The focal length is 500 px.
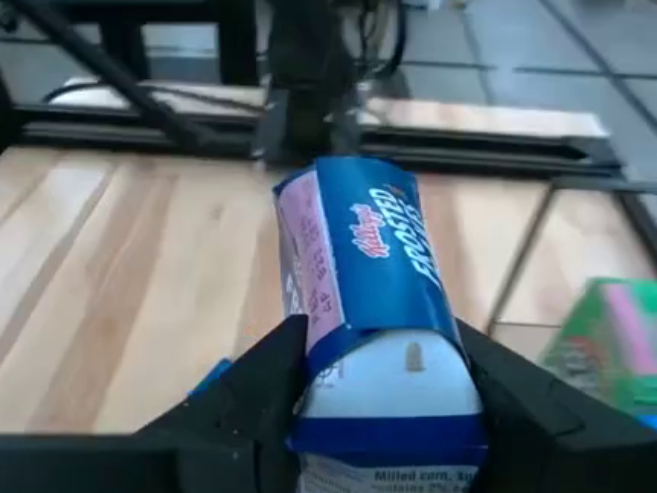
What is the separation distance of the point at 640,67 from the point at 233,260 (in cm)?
309.4

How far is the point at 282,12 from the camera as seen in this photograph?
0.481m

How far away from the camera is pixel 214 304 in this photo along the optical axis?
1.435 feet

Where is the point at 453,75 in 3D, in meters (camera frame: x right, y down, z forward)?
(0.649, -0.889, 2.572)

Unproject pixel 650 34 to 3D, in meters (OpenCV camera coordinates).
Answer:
(2.024, -1.334, 3.102)

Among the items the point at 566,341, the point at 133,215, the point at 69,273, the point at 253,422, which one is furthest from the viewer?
the point at 133,215

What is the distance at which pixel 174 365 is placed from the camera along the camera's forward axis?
1.280 ft

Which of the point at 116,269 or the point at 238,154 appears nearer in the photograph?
the point at 116,269

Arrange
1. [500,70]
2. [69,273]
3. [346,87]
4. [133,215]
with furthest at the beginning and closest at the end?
[500,70] → [346,87] → [133,215] → [69,273]

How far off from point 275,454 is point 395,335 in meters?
0.026

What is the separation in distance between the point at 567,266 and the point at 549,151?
0.608ft

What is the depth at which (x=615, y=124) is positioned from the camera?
2290mm

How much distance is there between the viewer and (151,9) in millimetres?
808

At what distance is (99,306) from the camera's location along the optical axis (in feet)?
1.401

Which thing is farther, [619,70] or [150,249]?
[619,70]

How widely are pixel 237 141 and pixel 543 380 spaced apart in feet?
1.787

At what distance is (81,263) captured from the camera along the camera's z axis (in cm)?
46.1

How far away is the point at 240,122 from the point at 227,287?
0.829ft

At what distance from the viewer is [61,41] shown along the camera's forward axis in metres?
0.502

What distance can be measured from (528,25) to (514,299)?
321.3 centimetres

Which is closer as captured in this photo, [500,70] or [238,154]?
[238,154]

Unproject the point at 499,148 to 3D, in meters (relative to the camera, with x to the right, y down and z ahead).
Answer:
(0.212, -0.121, 0.615)

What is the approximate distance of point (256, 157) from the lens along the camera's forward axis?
0.563 metres
